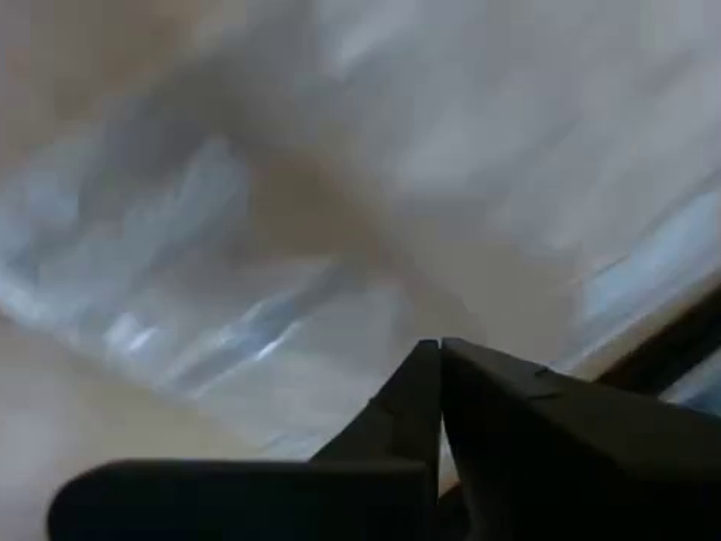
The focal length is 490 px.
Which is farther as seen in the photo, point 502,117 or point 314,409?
point 314,409

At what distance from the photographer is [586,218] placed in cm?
13.3

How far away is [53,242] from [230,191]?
0.108 feet

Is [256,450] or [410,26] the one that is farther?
[256,450]

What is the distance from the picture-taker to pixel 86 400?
0.12 m

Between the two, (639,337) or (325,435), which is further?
(639,337)

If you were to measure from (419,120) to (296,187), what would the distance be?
29 millimetres

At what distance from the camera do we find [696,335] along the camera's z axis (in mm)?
175

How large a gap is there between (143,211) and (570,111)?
3.73 inches

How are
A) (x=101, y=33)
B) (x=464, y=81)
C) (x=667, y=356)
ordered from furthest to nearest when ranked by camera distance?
(x=667, y=356) → (x=464, y=81) → (x=101, y=33)

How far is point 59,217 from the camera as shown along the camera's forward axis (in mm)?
90

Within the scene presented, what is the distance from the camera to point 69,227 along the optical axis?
0.09 metres

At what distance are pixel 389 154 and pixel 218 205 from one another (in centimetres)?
3.6

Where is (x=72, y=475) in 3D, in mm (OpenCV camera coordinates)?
(-73, 52, 128)

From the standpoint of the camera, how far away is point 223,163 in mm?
93

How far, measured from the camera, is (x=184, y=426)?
13.1 cm

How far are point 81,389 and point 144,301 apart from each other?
0.03 meters

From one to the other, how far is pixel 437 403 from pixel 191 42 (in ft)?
0.23

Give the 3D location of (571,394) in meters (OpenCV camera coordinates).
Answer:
(0.029, 0.017, 0.065)

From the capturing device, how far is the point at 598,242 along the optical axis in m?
0.14

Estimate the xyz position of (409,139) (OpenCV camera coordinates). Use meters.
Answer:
(0.010, -0.028, 0.102)

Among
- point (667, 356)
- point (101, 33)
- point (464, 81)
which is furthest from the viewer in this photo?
point (667, 356)

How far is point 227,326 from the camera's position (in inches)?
4.56
